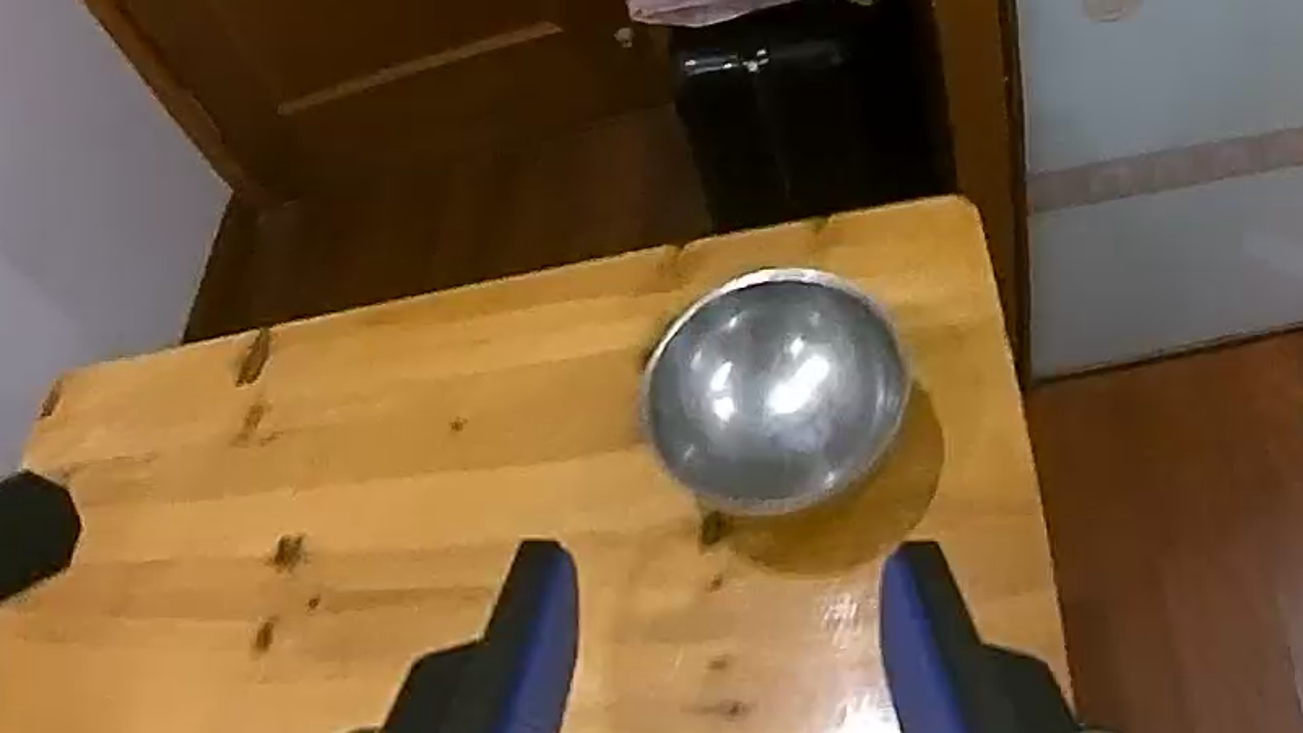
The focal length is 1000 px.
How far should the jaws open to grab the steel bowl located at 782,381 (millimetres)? 109 mm
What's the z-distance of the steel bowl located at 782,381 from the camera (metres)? 0.428 m
